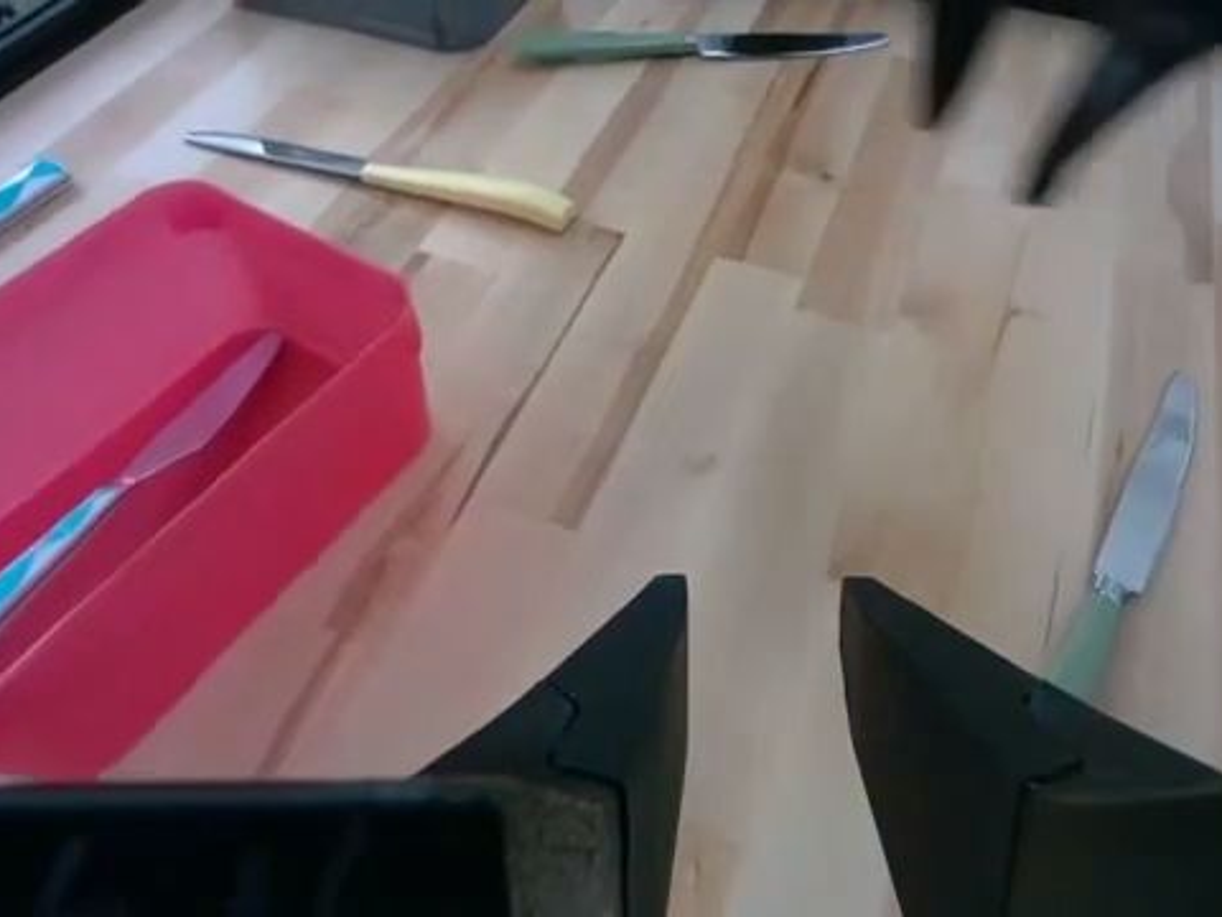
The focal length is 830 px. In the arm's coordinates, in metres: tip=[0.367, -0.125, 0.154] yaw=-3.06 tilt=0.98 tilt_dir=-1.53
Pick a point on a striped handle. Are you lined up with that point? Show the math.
Striped handle: at (3, 597)
Spot straight below the gripper: (697, 855)
Error right in the image ≈ -0.188 m
Error up in the image ≈ 0.049 m
Image right, in the arm's axes = (cos(yaw), sin(yaw)) = (cos(-3.06), sin(-3.06)) = (-0.997, -0.082)
Image up, in the arm's axes = (-sin(yaw), cos(yaw)) = (0.082, -0.997)
Move = error right * image right + error up * image up = -0.188 * (-0.997, -0.082) + 0.049 * (0.082, -0.997) = (0.191, -0.033) m
Goal = tip + move = (0.367, -0.125) + (0.191, -0.033) = (0.558, -0.158) m
Distance to move = sqrt(0.191^2 + (-0.033)^2) = 0.194 m
Lined up (within 0.02 m)? 0.194 >= 0.02, so no
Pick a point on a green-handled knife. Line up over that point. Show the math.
Green-handled knife: at (1151, 495)
Spot straight below the gripper: (697, 855)
Error right in the image ≈ 0.170 m
Error up in the image ≈ 0.124 m
Image right, in the arm's axes = (cos(yaw), sin(yaw)) = (cos(-3.06), sin(-3.06)) = (-0.997, -0.082)
Image up, in the arm's axes = (-sin(yaw), cos(yaw)) = (0.082, -0.997)
Move = error right * image right + error up * image up = 0.170 * (-0.997, -0.082) + 0.124 * (0.082, -0.997) = (-0.159, -0.138) m
Goal = tip + move = (0.367, -0.125) + (-0.159, -0.138) = (0.208, -0.263) m
Distance to move = sqrt((-0.159)^2 + (-0.138)^2) = 0.211 m
Already lined up (within 0.02 m)? 0.211 >= 0.02, so no
